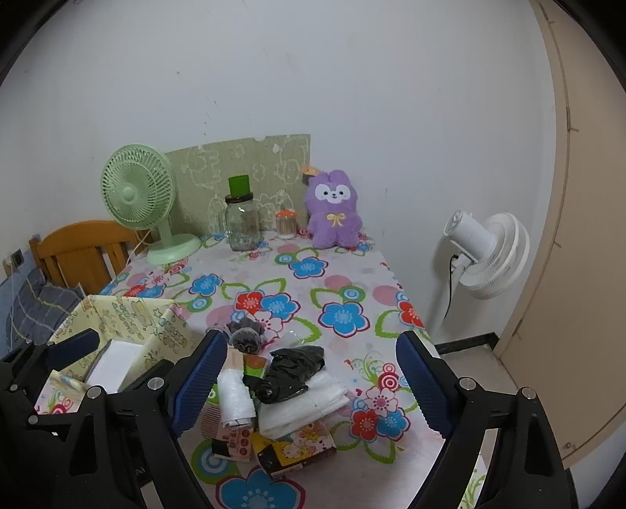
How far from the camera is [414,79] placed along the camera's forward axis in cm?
50.0

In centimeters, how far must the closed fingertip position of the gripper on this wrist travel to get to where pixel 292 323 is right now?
24.3

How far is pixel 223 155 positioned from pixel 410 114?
22.02 inches

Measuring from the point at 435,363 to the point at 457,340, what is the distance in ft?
4.166

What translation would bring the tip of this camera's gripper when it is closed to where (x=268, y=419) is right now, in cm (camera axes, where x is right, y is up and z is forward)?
(-3.9, -10.1, 5.6)

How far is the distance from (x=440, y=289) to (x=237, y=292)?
2.586ft

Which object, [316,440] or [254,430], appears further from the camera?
[254,430]

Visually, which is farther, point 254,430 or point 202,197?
point 202,197

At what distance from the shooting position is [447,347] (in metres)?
1.083

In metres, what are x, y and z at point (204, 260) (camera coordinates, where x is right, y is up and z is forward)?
(-0.267, 0.020, 0.564)

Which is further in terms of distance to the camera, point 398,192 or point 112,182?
point 398,192

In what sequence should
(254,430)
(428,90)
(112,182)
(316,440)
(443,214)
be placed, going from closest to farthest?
1. (316,440)
2. (254,430)
3. (112,182)
4. (428,90)
5. (443,214)

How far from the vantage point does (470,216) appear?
58.4 cm

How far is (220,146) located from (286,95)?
235 mm

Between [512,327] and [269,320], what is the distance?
4.187 feet

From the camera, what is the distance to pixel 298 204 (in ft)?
2.266

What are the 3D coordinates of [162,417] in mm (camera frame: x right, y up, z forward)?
(-46, -46, 53)

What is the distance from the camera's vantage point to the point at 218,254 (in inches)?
23.23

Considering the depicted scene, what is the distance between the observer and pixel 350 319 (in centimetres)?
37.0

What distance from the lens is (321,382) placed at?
0.218m

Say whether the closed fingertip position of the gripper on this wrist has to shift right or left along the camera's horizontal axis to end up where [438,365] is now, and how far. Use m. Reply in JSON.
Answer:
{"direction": "right", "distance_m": 0.050}

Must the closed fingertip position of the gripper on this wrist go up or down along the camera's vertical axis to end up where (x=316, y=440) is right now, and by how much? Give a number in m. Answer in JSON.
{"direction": "down", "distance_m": 0.124}

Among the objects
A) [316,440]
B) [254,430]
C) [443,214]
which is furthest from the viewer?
[443,214]

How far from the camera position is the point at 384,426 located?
21.2 cm

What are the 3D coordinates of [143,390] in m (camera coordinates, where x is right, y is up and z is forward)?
(-0.061, -0.044, 0.064)

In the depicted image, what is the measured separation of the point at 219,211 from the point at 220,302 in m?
0.377

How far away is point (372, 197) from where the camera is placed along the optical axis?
0.687 metres
